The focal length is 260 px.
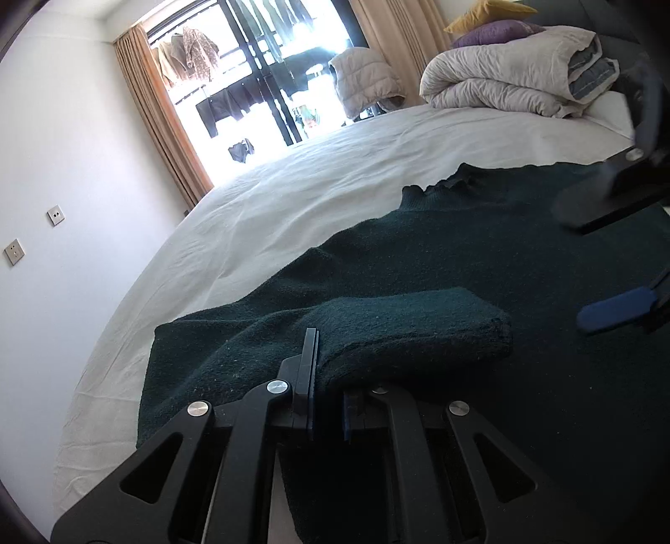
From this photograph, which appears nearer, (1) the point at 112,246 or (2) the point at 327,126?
(1) the point at 112,246

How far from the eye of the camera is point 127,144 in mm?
1313

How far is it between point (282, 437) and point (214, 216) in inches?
24.77

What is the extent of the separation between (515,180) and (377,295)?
248 mm

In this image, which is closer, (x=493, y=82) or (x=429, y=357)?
(x=429, y=357)

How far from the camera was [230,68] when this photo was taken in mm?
2265

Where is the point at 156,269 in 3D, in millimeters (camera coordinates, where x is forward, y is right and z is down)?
(449, -348, 0)

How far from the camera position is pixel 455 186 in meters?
0.28

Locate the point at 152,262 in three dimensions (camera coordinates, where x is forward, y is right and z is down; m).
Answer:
(0.495, -0.398, -0.017)

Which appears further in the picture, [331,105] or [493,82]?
[331,105]

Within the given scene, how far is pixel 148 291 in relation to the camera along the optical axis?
0.38 m

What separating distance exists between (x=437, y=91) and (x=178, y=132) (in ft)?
6.37

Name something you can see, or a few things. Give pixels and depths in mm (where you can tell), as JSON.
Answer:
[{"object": "white bed sheet", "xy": [335, 176], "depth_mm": 508}, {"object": "dark green knit sweater", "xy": [460, 250], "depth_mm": 195}, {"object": "curtained window", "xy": [260, 75]}, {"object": "rolled pale duvet", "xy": [502, 79], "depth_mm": 602}]

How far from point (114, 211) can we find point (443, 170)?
164.6 centimetres

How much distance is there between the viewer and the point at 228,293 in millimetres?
279

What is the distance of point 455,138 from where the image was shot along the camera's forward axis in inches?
19.15

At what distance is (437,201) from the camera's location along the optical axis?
10.55 inches

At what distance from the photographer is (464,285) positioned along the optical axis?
168 millimetres
